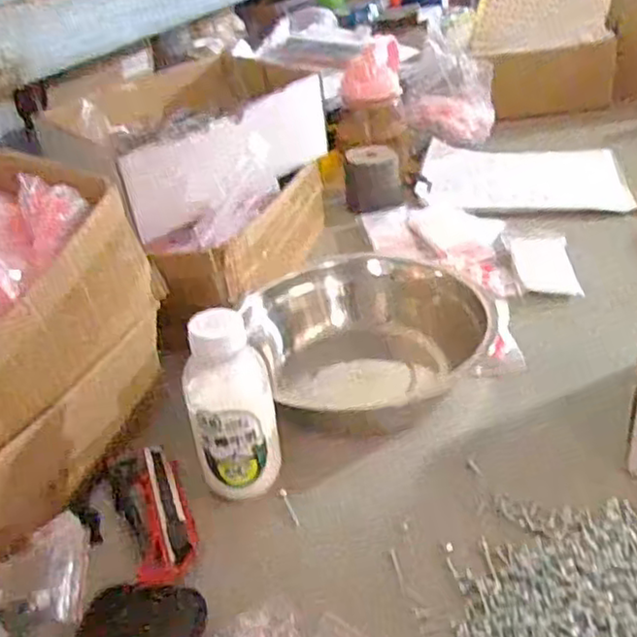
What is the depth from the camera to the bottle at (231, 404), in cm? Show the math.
Edge pixels: (213, 307), (249, 498)
True span parallel to the image plane ≈ 14.7 cm
Apparent span = √((249 - 213)² + (498 - 307)²) = 194 px
Focal length ≈ 680 px
Distance from the camera = focal length · true span / apparent span = 680 · 14.7 / 194 = 51.5 cm
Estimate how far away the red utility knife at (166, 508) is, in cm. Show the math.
Edge pixels: (160, 448), (164, 584)
True span parallel to the image plane ≈ 10.7 cm
Apparent span = √((164 - 160)² + (584 - 448)²) = 136 px
Distance from the camera = focal length · true span / apparent span = 680 · 10.7 / 136 = 53.5 cm
